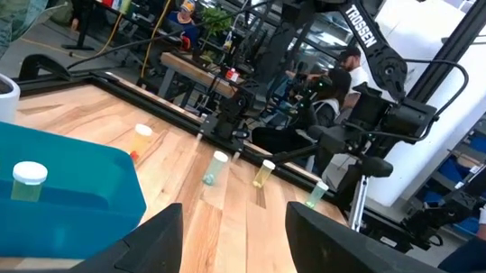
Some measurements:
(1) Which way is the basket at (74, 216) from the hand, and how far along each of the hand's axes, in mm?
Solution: Left 130mm, down 73mm and forward 126mm
